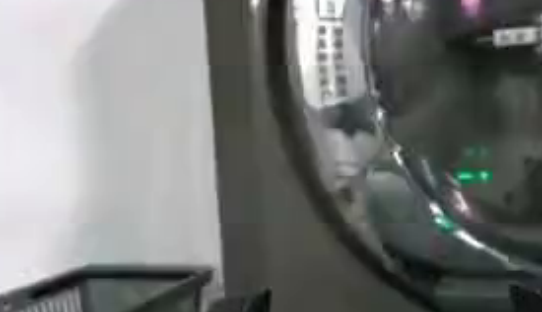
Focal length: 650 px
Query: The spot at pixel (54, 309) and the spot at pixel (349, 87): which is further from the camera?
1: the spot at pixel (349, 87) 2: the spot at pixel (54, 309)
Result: 2
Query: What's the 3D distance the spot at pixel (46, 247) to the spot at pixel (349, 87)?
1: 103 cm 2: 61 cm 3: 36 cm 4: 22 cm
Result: 1
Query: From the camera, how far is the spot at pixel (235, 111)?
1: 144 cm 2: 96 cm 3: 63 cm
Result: 3
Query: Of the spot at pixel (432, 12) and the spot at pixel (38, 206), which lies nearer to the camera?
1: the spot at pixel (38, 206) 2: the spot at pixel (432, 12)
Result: 2
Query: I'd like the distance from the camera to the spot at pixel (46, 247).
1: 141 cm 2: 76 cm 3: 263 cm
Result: 1
